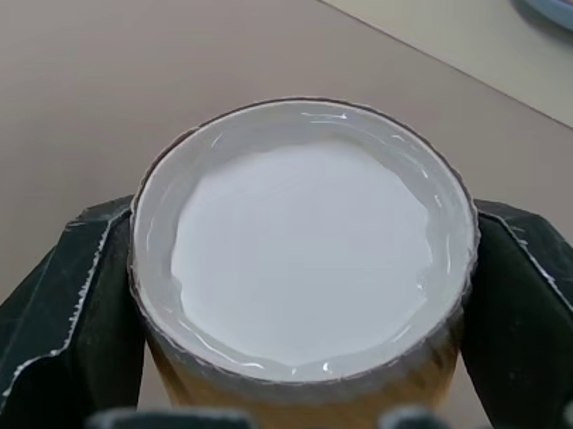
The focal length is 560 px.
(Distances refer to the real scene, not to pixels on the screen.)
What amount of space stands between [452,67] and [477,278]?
0.255 meters

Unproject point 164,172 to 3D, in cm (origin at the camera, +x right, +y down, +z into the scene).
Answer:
(-2.1, -0.7, 9.3)

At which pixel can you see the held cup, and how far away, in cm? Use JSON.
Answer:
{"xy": [302, 257], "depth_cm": 8.6}

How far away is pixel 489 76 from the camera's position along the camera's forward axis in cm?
30.6

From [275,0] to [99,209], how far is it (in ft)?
1.083

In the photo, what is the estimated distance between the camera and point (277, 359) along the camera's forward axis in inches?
2.96

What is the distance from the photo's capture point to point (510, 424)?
75 millimetres

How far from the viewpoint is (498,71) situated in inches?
12.14

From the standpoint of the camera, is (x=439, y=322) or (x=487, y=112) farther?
(x=487, y=112)

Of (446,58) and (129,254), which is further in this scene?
(446,58)

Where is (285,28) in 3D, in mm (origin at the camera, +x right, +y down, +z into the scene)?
(-1, -120, 355)

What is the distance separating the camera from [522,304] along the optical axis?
0.072 metres

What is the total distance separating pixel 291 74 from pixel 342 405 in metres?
0.270

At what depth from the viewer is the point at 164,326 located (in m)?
0.075

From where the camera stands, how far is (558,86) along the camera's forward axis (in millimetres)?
297

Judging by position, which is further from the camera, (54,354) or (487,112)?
(487,112)

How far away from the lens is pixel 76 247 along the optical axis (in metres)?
0.073
